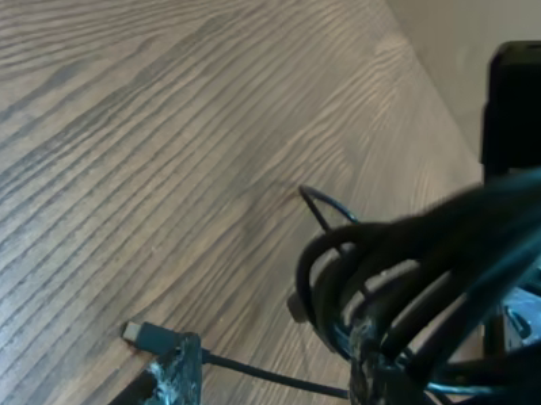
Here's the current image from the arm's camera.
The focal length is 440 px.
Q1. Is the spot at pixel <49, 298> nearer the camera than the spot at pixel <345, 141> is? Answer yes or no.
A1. Yes.

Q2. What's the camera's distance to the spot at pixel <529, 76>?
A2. About 148mm.

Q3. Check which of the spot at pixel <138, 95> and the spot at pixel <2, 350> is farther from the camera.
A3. The spot at pixel <138, 95>.

